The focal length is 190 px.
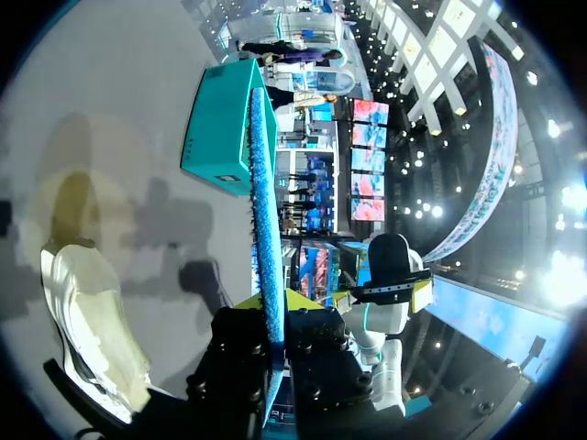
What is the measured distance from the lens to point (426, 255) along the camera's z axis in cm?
434.3

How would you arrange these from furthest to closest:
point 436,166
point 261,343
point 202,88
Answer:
point 436,166 > point 202,88 > point 261,343

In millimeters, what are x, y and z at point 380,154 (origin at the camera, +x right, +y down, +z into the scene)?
(3346, -2354, 6175)

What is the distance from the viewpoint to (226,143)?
13.69 inches

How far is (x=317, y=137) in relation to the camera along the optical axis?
20.680ft

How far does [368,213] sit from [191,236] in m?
6.625

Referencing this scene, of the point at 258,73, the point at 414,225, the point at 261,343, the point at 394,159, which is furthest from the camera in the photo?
the point at 394,159

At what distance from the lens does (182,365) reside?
1.017 feet

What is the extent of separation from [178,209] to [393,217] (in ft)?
22.886

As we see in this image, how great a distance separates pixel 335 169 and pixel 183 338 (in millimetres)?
6577

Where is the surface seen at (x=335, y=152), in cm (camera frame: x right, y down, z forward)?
(164.7, -231.4, 629.8)

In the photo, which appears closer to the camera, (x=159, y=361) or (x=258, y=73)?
(x=159, y=361)

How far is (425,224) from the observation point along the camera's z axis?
4576 millimetres

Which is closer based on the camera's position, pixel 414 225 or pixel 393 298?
pixel 393 298

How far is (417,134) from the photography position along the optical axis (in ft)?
15.783

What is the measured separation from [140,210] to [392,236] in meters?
0.406

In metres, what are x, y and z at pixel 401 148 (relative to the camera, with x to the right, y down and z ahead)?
(4.090, -2.574, 5.781)

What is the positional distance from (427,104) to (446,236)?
370.1 centimetres

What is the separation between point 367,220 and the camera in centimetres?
632.1

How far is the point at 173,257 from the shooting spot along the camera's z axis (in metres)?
0.352

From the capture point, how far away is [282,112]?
437.2cm

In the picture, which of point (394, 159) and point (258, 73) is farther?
point (394, 159)

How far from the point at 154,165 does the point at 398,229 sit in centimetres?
697.2
